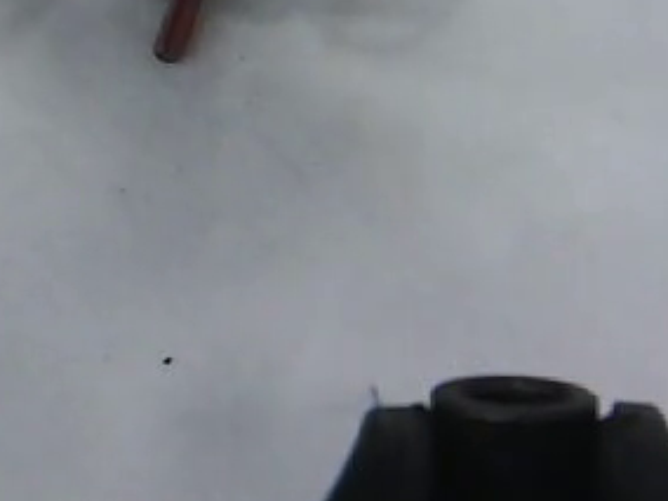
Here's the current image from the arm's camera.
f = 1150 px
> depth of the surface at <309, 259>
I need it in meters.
0.345 m
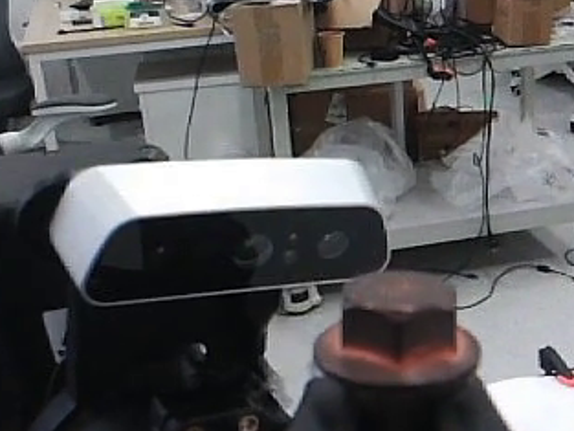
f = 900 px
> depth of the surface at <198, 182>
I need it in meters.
0.187 m
